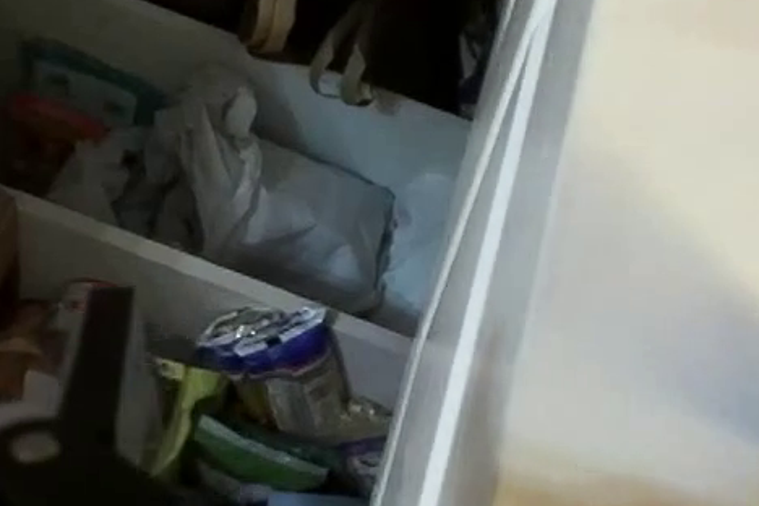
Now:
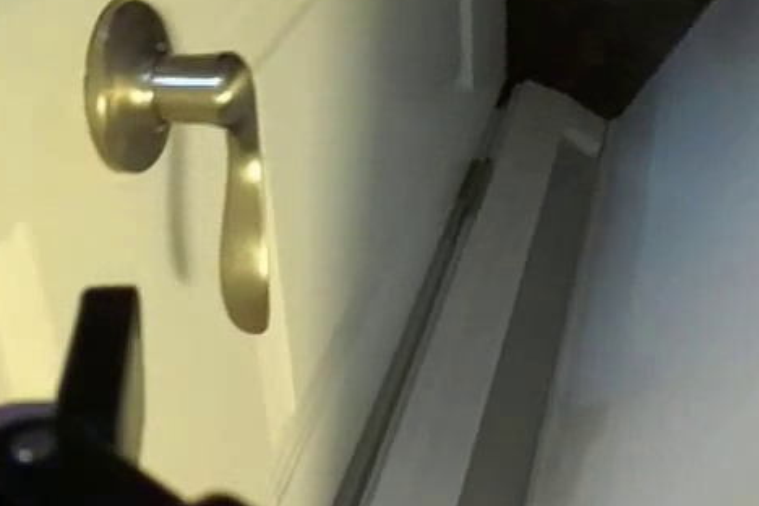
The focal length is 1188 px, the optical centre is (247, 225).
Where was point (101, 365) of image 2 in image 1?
on the gripper
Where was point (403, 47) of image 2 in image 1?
out of view
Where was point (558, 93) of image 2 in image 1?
out of view
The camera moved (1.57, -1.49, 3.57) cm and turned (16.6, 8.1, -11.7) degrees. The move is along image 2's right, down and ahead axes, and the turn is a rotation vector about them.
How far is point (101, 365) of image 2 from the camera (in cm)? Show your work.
Match in image 1: it moves with the camera, so can't triangulate
Depth ≈ 13.3 cm
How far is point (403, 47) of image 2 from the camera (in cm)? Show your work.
Match in image 1: out of view, so can't triangulate
Depth ≈ 89.4 cm
